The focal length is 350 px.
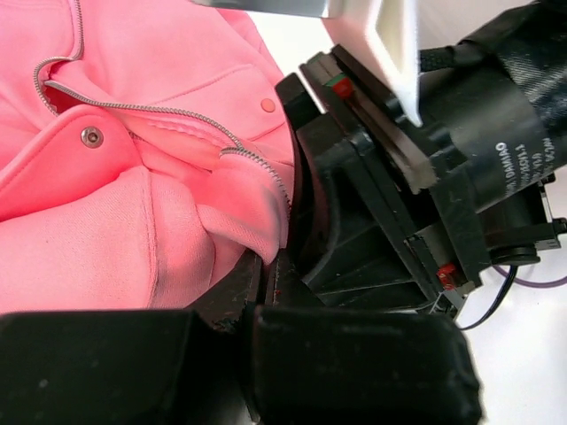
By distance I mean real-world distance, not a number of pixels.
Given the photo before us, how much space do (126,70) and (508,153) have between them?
317mm

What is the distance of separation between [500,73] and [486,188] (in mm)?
38

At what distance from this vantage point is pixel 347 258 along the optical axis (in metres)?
0.144

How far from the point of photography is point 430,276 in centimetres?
14.0

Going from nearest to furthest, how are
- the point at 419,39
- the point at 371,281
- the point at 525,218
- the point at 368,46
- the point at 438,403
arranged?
the point at 438,403 < the point at 368,46 < the point at 371,281 < the point at 525,218 < the point at 419,39

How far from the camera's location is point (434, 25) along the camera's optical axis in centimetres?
56.7

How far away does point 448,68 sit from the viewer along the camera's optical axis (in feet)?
0.398

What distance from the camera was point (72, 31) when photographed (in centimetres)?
30.1

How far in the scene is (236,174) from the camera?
0.147 meters

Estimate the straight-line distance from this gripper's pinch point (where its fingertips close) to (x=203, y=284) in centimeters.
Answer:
3.6

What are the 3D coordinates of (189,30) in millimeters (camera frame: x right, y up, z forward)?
(-97, 190, 354)

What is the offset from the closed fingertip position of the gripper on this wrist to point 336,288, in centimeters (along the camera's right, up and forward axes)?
(2.9, -1.5, 0.3)

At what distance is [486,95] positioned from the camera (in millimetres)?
112

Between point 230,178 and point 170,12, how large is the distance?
0.968 ft

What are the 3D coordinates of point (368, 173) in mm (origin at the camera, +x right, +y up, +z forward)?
(24, 12, 99)

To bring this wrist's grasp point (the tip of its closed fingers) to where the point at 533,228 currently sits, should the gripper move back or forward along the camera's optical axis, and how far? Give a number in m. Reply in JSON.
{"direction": "forward", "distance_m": 0.169}

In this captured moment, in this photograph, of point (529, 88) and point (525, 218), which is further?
point (525, 218)

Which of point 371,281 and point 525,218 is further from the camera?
point 525,218

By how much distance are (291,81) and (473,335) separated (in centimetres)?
43.7

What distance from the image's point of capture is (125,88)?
1.024ft

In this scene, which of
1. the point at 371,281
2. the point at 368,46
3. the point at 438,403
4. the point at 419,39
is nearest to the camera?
the point at 438,403

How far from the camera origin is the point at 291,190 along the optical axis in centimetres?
15.7

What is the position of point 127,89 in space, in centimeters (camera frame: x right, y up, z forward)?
(-14.1, 11.4, 31.2)

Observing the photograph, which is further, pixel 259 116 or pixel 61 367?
pixel 259 116

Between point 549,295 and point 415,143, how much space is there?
1.893 ft

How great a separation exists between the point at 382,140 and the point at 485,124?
42 mm

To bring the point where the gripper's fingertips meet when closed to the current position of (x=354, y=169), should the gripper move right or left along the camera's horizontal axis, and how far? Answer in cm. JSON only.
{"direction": "right", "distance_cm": 2.6}
